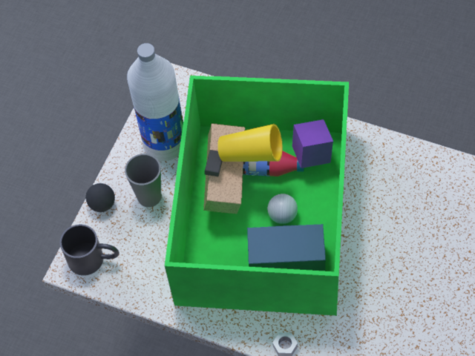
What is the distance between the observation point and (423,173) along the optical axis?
2.29 meters

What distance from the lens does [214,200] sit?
2.17 meters

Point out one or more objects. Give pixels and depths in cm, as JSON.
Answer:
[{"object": "block", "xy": [213, 164], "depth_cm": 217.2}, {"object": "ball", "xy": [282, 208], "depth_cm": 220.2}]

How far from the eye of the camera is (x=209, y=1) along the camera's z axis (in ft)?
10.81

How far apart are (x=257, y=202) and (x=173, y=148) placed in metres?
0.20

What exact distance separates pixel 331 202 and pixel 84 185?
3.106ft

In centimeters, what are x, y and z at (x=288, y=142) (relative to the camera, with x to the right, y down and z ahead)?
(10.1, -7.1, 233.7)

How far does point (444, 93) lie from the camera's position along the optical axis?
121.96 inches

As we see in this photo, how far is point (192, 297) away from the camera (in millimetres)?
2134

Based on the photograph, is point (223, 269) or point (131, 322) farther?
point (131, 322)

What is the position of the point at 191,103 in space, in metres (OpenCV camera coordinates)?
(-0.087, -0.140, 2.209)

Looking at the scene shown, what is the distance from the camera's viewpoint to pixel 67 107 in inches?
123.61

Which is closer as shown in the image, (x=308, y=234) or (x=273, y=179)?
(x=308, y=234)

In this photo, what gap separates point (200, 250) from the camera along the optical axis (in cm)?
222.8

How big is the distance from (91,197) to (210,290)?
31.5 cm

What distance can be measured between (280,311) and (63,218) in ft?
3.21

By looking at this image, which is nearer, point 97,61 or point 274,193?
point 274,193

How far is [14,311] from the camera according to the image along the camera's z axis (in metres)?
2.85
